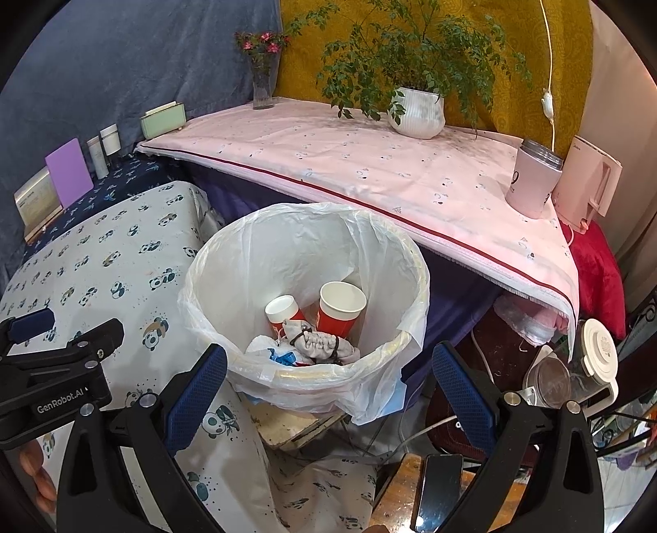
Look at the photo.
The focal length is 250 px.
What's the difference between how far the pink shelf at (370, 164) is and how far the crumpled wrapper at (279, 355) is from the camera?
Approx. 3.0 inches.
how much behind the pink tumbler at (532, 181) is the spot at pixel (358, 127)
Approx. 12.6 inches.
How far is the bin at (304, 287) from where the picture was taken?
Approx. 16.9 inches.
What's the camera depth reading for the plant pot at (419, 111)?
Approx. 20.2 inches.
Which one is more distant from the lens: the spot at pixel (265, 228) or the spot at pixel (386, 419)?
The spot at pixel (386, 419).
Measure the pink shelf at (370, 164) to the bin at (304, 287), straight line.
Approx. 9.5 inches.
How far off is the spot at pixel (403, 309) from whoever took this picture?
Approx. 11.0 inches.
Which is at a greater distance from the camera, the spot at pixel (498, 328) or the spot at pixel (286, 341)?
The spot at pixel (498, 328).
